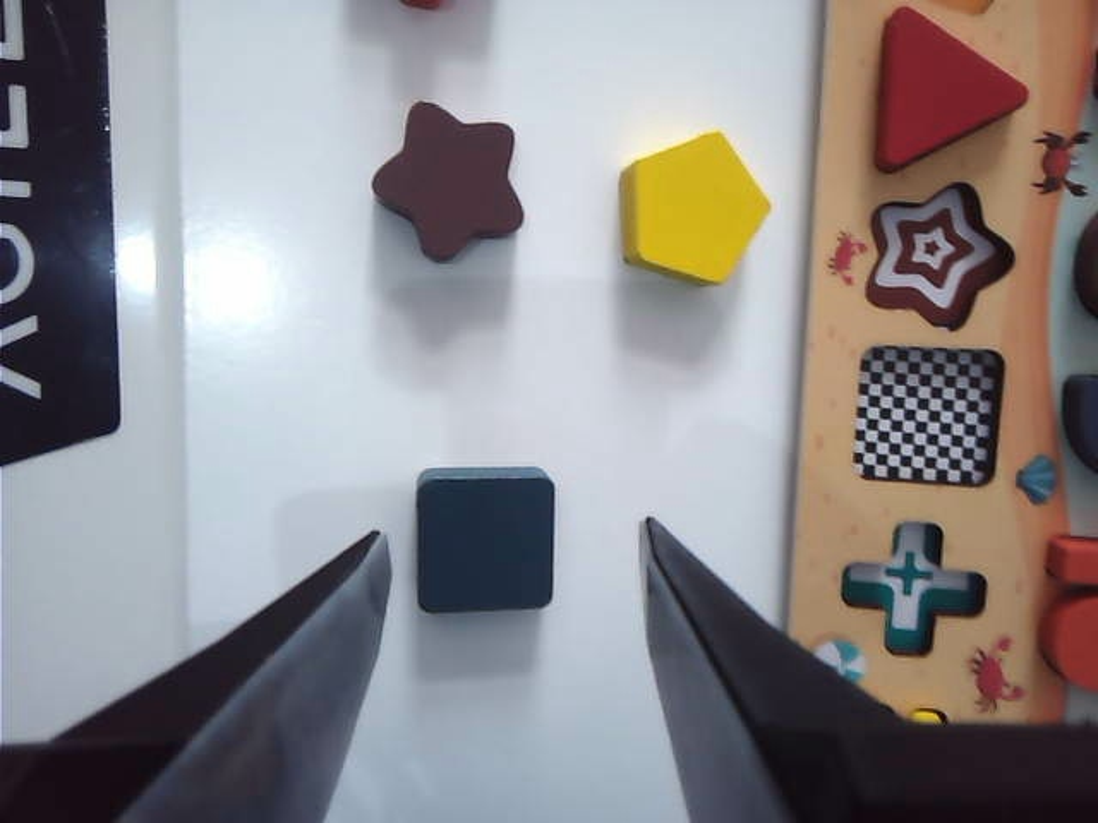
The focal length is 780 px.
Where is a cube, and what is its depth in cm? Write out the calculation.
Position in the image: (484, 540)
Edge pixels: (485, 467), (485, 611)
Span in pixels = 611 - 467 = 144 px
Physical span ≈ 3.6 cm
Depth = focal length · physical span / span in pixels = 780 · 3.6 / 144 = 19.5 cm
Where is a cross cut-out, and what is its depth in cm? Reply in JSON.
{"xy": [913, 588], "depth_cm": 21.6}
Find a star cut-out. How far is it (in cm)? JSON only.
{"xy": [930, 256], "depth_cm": 20.4}
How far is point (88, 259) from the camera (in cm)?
18.2
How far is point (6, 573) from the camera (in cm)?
18.6
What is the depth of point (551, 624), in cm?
21.2
